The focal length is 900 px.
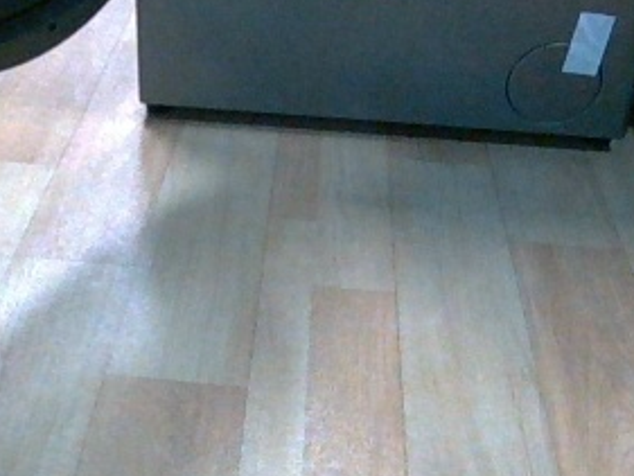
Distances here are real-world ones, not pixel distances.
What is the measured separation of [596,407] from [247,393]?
31.2 centimetres

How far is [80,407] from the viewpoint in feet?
2.520

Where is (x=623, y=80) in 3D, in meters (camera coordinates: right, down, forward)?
(0.363, -0.188, 1.076)

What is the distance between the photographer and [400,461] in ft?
2.500

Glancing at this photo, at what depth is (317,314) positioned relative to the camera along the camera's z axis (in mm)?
888

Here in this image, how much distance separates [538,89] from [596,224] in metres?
0.173

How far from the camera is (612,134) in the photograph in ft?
3.713

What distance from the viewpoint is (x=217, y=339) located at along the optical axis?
0.849m

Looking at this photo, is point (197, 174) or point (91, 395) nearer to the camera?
point (91, 395)

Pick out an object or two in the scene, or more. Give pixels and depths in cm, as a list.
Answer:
- wooden floor [450, 303]: 91.7 cm

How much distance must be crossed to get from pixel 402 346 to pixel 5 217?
442 millimetres

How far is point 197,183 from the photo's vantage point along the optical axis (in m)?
1.033

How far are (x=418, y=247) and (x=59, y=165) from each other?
1.393ft

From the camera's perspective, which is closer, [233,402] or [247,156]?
[233,402]

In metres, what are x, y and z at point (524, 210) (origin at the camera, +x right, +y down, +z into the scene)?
(0.239, -0.032, 1.055)

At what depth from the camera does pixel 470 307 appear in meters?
0.917

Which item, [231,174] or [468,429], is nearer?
[468,429]

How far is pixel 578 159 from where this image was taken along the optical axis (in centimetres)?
115.8
